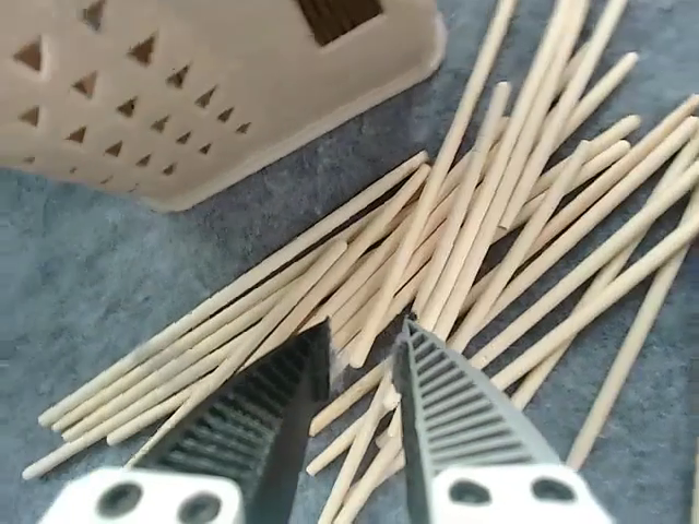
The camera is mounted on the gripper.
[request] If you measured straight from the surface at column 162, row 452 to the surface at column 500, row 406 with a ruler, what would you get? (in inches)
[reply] 2.5 in
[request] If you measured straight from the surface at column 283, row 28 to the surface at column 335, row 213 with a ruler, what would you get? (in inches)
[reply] 3.1 in
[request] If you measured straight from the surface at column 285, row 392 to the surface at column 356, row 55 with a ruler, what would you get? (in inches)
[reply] 4.3 in
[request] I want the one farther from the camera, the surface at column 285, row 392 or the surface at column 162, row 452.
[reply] The surface at column 285, row 392
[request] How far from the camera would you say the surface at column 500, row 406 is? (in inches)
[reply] 3.7 in
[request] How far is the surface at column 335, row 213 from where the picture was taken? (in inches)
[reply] 7.6 in
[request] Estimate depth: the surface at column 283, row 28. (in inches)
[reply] 4.9 in
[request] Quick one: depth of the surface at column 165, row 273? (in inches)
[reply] 8.1 in
